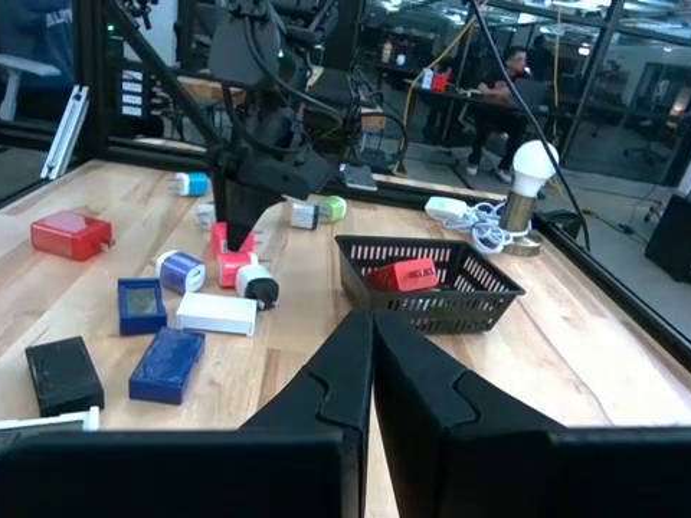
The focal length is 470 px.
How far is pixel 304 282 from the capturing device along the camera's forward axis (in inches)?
19.15

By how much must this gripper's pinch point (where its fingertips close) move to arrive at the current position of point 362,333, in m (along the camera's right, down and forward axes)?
(-0.005, -0.004, -0.018)

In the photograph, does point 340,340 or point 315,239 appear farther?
point 315,239

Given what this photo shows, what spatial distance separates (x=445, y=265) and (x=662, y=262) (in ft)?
11.39

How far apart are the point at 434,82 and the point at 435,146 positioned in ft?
1.86

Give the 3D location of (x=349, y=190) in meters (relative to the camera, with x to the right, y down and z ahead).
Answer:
(0.006, -0.111, 0.765)

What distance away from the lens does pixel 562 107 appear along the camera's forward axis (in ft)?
14.02

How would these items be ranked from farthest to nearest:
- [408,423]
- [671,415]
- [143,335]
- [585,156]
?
[585,156] > [671,415] > [143,335] > [408,423]

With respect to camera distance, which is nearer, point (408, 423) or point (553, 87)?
point (408, 423)

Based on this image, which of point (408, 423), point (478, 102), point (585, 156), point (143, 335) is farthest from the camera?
point (585, 156)

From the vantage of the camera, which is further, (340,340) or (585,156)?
(585,156)

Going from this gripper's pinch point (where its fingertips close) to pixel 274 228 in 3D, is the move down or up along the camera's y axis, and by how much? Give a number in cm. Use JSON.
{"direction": "up", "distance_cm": 5.9}

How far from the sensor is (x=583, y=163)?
174.53 inches

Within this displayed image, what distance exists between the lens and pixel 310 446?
0.04 m

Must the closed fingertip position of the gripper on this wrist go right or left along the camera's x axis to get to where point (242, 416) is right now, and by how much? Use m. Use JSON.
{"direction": "left", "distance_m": 0.077}

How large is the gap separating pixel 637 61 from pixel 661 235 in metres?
1.74

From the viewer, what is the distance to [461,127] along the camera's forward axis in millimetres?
4212

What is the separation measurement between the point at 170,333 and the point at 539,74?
455.3cm

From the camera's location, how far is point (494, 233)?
0.65m

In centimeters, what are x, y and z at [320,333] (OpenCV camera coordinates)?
(-2.2, 6.5, 41.0)

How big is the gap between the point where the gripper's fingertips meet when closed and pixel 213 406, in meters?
0.24

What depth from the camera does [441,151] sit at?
431.7 cm

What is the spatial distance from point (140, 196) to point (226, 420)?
416 mm

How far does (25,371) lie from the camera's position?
1.002 ft

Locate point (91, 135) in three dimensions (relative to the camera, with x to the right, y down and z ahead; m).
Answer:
(-0.378, -0.183, 0.688)

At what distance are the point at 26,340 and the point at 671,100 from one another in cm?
503.2

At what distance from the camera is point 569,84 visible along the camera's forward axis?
4198 millimetres
